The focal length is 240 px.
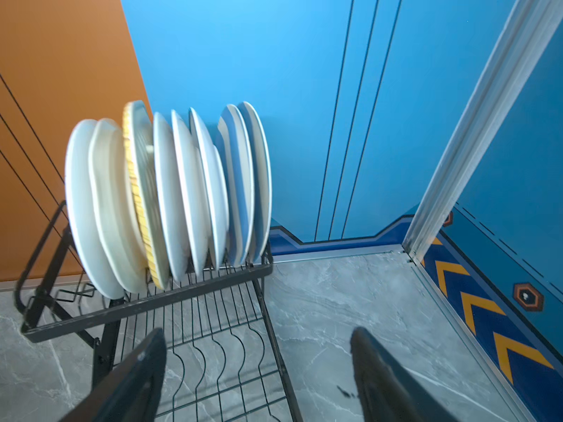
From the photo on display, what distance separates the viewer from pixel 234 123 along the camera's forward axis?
252 millimetres

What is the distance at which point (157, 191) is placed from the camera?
0.205 m

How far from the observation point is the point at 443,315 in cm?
53.8

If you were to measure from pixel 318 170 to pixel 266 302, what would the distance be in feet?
0.955

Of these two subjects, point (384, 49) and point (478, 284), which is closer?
point (384, 49)

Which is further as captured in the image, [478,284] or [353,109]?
[478,284]

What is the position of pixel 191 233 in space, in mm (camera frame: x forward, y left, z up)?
(223, 88, -20)

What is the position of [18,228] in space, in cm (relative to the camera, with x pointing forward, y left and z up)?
(46.1, 57.4, -3.5)

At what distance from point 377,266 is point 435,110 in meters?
0.340

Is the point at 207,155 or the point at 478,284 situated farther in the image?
the point at 478,284

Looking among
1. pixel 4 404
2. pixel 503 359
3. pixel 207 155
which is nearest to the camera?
pixel 207 155

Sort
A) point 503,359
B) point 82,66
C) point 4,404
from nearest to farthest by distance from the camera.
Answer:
point 82,66, point 4,404, point 503,359

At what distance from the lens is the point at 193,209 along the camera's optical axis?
0.222 meters

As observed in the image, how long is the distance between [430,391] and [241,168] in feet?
1.550

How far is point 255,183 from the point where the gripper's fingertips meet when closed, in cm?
18.7

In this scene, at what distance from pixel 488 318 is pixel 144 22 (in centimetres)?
77.6

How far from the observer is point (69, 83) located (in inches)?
13.10

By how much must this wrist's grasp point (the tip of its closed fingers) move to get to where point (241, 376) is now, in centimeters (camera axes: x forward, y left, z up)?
(31.9, 6.4, -22.1)

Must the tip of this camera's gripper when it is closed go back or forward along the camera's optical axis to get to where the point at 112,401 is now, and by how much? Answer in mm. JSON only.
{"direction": "back", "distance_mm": 38}

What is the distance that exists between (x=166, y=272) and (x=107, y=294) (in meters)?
0.058

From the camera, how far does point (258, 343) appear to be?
1.498ft

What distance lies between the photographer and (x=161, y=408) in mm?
373

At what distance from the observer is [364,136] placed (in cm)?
48.4

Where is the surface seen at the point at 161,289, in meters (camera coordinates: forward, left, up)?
(0.247, 0.131, -0.080)

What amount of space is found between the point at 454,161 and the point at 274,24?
17.30 inches

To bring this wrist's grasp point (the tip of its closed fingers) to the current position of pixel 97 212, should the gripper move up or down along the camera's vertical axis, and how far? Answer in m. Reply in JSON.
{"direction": "up", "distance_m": 0.047}

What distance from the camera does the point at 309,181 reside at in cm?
52.5
